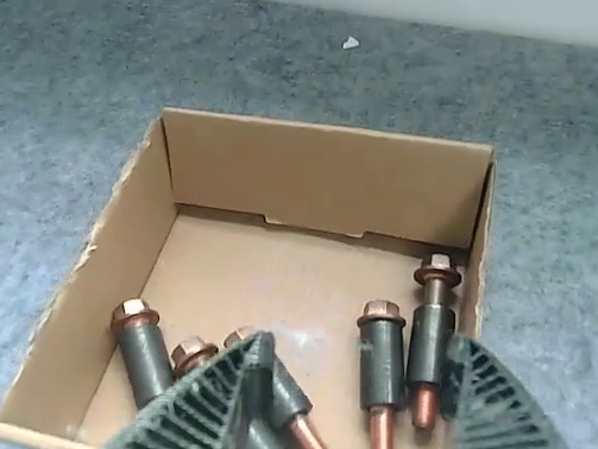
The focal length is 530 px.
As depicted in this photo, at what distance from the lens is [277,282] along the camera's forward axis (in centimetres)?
25.1

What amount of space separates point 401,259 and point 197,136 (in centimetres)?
11.1

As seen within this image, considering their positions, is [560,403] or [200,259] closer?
[560,403]

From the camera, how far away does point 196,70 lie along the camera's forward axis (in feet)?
1.14

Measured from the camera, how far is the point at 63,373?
0.684 ft

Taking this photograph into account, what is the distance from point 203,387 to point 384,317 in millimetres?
125

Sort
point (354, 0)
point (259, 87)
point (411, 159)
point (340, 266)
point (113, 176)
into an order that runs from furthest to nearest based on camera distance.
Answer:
point (354, 0) > point (259, 87) > point (113, 176) > point (340, 266) > point (411, 159)

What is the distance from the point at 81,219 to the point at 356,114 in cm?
16.1

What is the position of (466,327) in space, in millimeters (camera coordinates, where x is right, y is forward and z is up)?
(63, 199, -39)

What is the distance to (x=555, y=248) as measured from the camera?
248 mm

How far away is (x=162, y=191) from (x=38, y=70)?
0.17m

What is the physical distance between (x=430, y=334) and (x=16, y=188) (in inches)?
9.34

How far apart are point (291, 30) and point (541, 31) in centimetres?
15.8

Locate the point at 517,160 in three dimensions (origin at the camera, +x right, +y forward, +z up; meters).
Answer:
(0.115, 0.280, 0.033)

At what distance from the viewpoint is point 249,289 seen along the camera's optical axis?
251mm

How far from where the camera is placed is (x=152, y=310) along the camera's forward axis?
232 mm

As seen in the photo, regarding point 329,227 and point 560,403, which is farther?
point 329,227

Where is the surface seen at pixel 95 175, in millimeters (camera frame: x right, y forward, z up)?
(-112, 304, 27)

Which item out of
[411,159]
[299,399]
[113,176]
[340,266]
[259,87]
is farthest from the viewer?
[259,87]

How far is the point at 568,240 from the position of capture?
0.25 m

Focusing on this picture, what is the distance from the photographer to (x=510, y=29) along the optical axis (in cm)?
33.9

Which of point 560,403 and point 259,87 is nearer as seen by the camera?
point 560,403

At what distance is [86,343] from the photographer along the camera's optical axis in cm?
22.0
